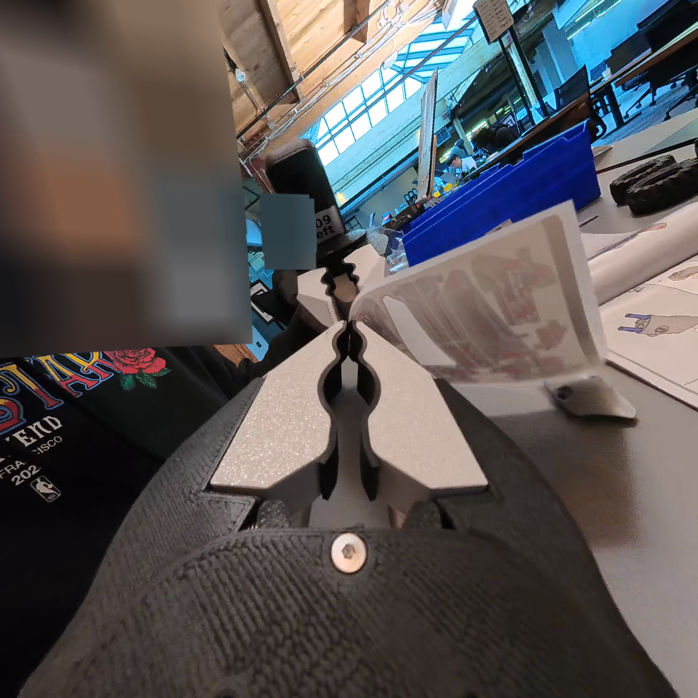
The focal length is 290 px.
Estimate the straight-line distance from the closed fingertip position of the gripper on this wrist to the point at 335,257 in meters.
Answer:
0.11

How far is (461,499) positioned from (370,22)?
6.00 m

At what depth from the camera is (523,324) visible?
0.383ft

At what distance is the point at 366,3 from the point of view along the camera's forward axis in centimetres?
365.8

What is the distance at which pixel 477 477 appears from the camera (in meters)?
0.07

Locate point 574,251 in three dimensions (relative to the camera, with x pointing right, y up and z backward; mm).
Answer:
(76, 33, -98)

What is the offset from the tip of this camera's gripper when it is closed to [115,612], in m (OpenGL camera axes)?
(-0.037, -0.056, 0.107)

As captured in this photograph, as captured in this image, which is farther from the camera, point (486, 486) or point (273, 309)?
point (273, 309)

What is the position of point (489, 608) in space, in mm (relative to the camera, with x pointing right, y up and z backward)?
(21, -39, -44)

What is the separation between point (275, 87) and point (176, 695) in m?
5.69

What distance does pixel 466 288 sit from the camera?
116mm

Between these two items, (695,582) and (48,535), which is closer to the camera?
(695,582)

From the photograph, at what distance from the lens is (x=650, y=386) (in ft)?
0.50

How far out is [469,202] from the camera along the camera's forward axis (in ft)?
1.45

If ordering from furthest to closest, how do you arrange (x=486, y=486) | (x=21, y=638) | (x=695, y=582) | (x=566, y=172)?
(x=566, y=172) → (x=21, y=638) → (x=695, y=582) → (x=486, y=486)

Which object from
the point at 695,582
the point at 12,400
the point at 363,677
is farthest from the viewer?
the point at 12,400

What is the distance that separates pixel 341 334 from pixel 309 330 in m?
0.23

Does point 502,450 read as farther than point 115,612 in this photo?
Yes

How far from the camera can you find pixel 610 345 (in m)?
0.18

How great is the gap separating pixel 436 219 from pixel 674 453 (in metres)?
0.61

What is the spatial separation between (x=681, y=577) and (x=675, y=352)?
116 millimetres

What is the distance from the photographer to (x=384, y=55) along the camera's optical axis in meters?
4.38

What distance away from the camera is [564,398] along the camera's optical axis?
6.53 inches

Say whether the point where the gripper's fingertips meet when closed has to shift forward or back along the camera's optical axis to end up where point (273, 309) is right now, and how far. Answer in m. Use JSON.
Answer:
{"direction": "forward", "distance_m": 1.465}

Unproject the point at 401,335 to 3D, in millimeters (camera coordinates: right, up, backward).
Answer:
(25, 6, -139)

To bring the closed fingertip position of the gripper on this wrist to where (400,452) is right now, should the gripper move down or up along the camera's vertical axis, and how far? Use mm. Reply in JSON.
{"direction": "down", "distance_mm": 40}

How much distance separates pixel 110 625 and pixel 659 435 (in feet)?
0.64
